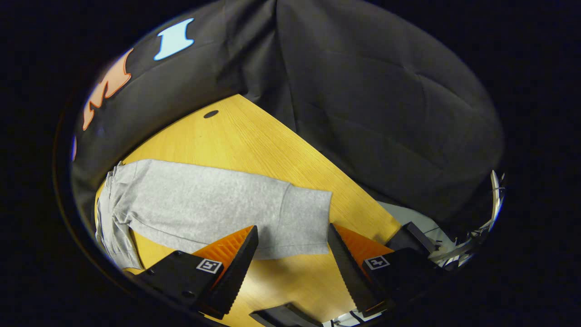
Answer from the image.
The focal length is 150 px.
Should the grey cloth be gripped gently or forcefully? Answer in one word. Gently.
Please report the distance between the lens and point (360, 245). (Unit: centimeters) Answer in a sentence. Looking through the camera, point (360, 245) is about 9.3 centimeters away.
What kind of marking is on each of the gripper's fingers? Each finger has a small square black-and-white marker on it.
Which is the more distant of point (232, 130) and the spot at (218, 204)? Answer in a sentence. Of the two, point (232, 130) and the spot at (218, 204), the farther is point (232, 130).
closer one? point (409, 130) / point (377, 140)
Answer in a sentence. Of point (377, 140) and point (409, 130), the one nearer the lens is point (409, 130).
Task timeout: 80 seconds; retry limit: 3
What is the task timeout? The task timeout is 80 seconds.
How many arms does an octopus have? An octopus has eight arms.
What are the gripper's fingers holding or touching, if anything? The fingers are at the end of the grey cloth and may be touching it, but a firm grip isn't clear.
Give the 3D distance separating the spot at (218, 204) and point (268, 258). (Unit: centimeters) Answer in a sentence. The vector from the spot at (218, 204) to point (268, 258) has a length of 11.7 centimeters.
